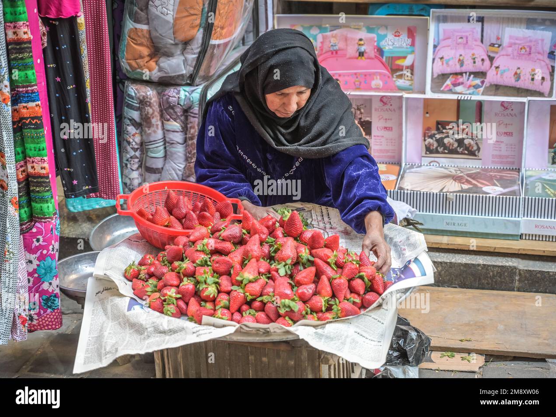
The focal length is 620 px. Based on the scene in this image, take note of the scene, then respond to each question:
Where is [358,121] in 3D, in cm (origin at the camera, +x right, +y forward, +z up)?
(52, 400, 57)

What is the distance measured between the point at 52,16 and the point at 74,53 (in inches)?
8.0

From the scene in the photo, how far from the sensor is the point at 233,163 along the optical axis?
2711mm

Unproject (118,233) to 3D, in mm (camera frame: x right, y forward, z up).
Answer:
(-880, 3401, -136)

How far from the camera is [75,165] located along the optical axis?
305cm

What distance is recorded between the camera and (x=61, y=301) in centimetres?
378

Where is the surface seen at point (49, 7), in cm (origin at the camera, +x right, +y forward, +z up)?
(-99, 266, 87)

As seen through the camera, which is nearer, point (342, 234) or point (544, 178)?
point (342, 234)

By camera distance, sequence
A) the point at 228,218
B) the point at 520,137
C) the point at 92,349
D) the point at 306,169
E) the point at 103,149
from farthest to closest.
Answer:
the point at 520,137
the point at 103,149
the point at 306,169
the point at 228,218
the point at 92,349

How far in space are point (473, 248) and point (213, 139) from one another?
1846 millimetres

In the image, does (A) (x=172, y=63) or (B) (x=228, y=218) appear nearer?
(B) (x=228, y=218)

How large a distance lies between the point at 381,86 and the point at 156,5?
4.77 feet

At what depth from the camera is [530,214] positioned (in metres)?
3.66

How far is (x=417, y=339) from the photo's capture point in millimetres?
2778

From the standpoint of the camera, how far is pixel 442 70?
12.2 ft

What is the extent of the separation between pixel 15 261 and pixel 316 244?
4.27ft

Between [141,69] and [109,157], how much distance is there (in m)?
0.58

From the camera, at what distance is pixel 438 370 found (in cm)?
300

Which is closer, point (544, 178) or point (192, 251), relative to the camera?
point (192, 251)

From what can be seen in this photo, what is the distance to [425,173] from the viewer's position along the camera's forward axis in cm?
388

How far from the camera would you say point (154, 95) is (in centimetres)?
352

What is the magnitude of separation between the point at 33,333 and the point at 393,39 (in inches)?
106

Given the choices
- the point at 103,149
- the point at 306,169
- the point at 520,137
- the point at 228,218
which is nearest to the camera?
the point at 228,218
